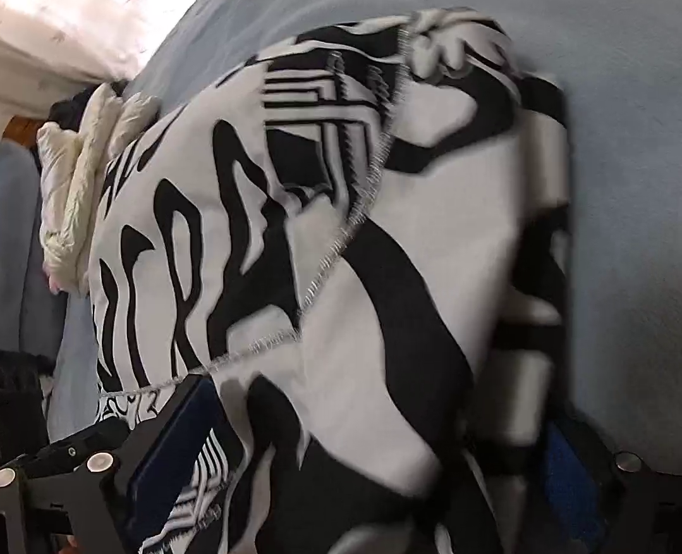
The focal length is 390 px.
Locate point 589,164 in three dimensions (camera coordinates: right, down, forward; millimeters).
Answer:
(116, -52, 149)

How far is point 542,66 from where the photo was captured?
0.570ft

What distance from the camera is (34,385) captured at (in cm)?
29.1

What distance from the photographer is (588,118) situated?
0.15 metres

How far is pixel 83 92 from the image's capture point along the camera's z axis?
1410 millimetres

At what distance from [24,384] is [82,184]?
46.3 cm

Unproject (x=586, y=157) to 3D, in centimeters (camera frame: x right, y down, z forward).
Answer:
(11.6, -5.6, 15.1)

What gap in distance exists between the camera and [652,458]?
101 millimetres

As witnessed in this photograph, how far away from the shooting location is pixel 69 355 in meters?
0.85

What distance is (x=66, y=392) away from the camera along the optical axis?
0.83 metres

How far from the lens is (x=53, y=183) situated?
0.60m

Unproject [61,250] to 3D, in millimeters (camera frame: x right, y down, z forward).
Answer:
(-534, -48, 600)

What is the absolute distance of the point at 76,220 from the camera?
1.951 feet
